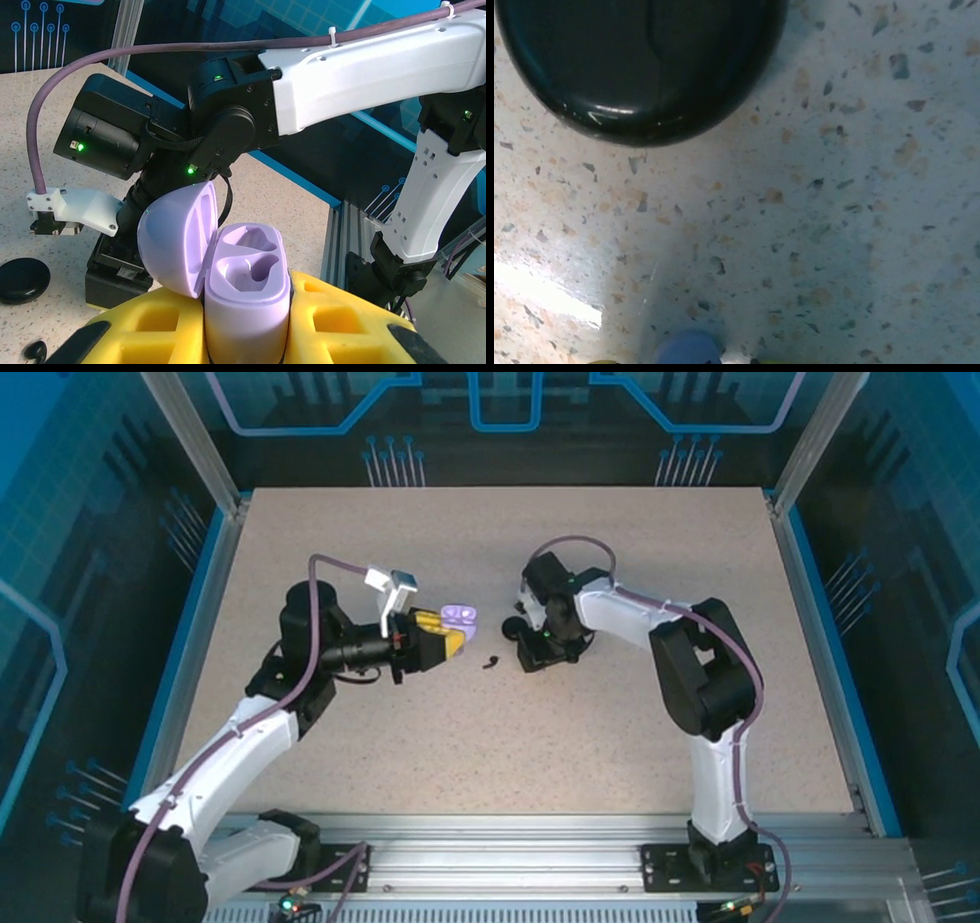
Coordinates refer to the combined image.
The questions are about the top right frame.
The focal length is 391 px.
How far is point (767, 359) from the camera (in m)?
0.091
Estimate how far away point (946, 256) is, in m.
0.078
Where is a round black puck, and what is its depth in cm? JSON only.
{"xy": [639, 53], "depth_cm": 6.0}
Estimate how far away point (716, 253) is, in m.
0.087
